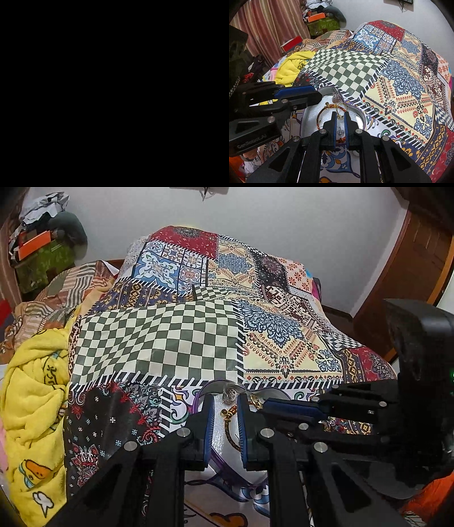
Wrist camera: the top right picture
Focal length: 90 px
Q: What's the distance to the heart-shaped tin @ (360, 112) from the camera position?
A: approximately 12.2 centimeters
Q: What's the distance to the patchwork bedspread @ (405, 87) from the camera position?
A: approximately 13.7 centimeters
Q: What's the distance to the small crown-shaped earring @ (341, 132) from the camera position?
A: approximately 11.7 centimeters
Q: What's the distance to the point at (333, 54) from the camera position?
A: approximately 26.1 centimeters
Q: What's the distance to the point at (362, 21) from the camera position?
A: approximately 100.3 centimeters
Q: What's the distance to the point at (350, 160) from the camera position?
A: approximately 10.8 centimeters
